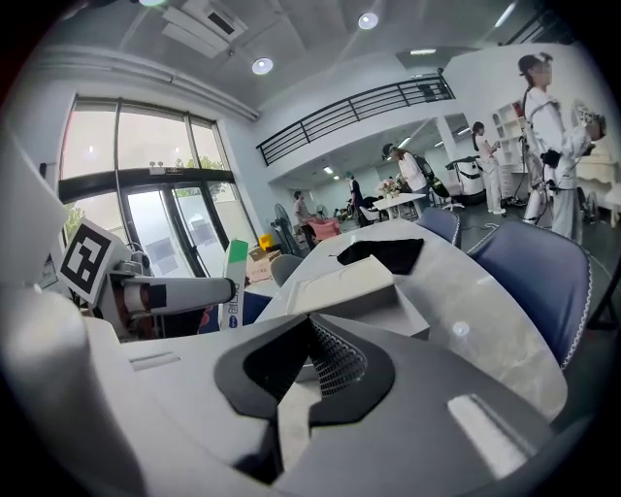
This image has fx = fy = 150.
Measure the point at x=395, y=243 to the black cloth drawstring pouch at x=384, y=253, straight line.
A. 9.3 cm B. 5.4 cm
A.
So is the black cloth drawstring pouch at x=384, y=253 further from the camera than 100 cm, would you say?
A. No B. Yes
A.
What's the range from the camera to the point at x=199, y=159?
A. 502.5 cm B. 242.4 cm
B.
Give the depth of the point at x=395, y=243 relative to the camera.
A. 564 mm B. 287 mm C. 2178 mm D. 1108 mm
A.
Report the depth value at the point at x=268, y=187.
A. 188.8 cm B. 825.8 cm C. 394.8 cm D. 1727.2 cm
C.
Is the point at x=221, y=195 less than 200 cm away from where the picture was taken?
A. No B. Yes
A.
